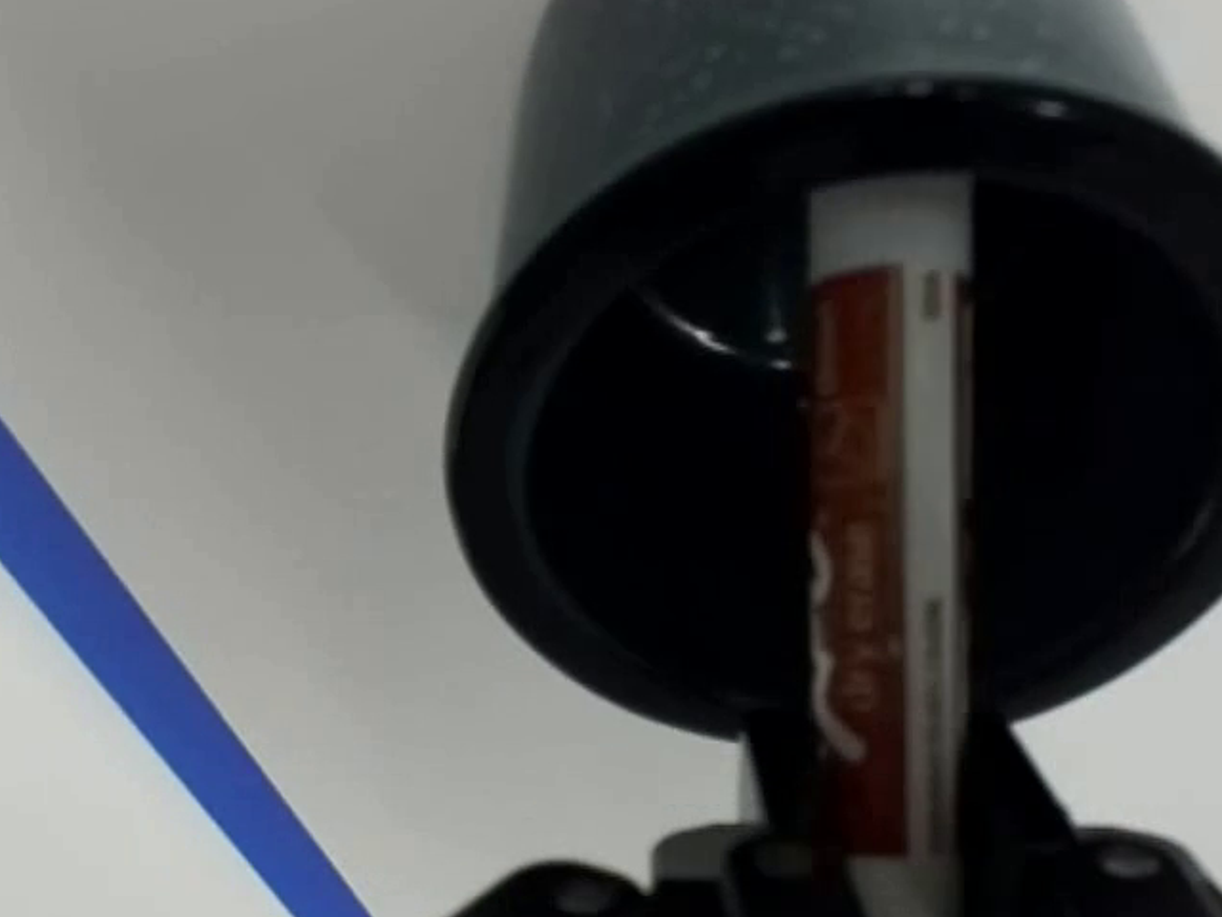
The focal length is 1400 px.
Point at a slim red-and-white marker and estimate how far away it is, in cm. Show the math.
Position in the image: (886, 524)
Edges: (811, 568), (963, 569)
Size in the image = √((963 - 811)² + (569 - 568)²) = 152 px
True size ≈ 1.7 cm
Depth = focal length × true size / size in the image = 1400 × 1.7 / 152 = 15.7 cm
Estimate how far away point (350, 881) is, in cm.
40.4
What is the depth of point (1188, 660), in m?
0.32
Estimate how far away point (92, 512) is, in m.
0.30
